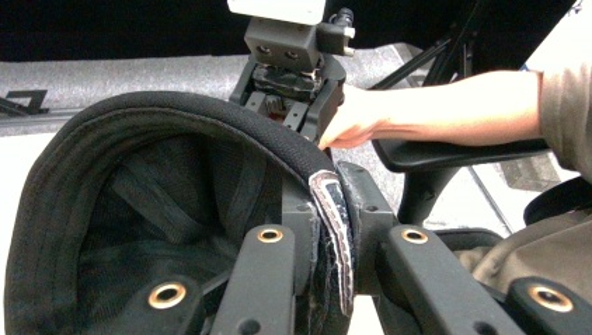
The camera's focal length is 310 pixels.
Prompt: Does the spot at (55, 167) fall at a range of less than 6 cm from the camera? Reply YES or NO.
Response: NO

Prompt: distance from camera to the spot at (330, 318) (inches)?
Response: Somewhere near 3.3 in.

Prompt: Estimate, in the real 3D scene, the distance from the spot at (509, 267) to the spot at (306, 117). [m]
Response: 0.370 m or so.

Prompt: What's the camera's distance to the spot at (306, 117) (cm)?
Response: Estimated at 21.2 cm.

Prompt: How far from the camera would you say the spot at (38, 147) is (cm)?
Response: That's 35.2 cm.

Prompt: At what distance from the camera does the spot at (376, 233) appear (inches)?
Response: Roughly 3.1 in from the viewpoint.

